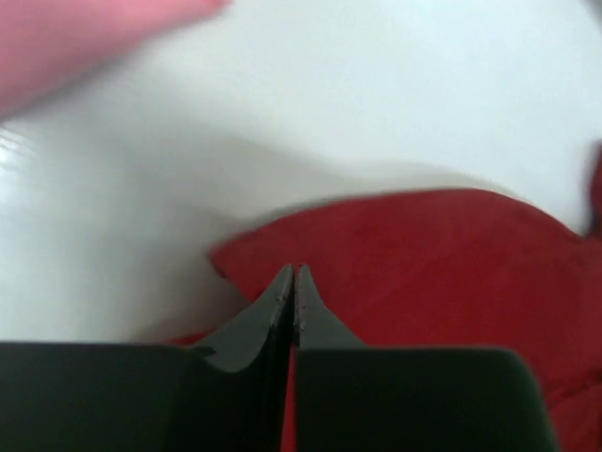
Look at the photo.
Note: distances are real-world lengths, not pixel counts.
Question: How much is the distance from pixel 598,193 to pixel 132,105?
Answer: Best guess: 44.6 cm.

Question: Looking at this photo, what's the depth of pixel 423,150?
Answer: 28.4 cm from the camera.

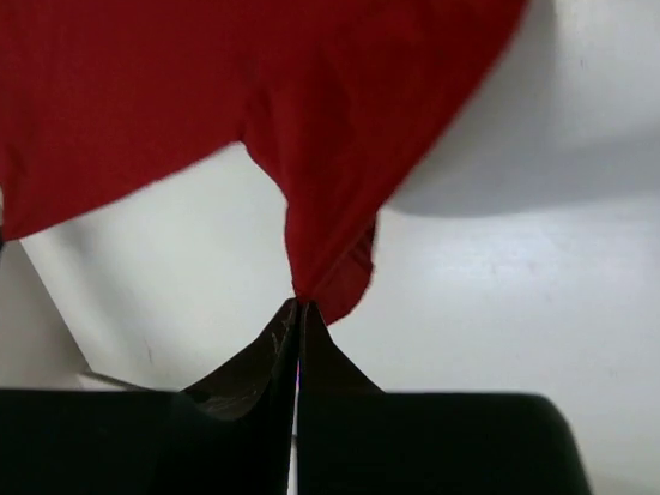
Question: How much is the distance from pixel 655,457 to pixel 134,76?
Answer: Best guess: 39.1 cm.

Question: Looking at this photo, what's the depth of pixel 655,457?
Answer: 24.9 cm from the camera.

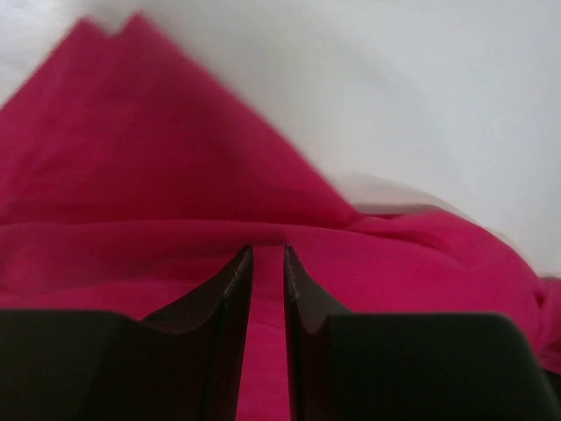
Question: How much is the distance from pixel 138,196 to pixel 217,20?
Answer: Best guess: 7.8 cm.

Question: Looking at this photo, what's the depth of pixel 231,141?
Answer: 15.1 cm from the camera.

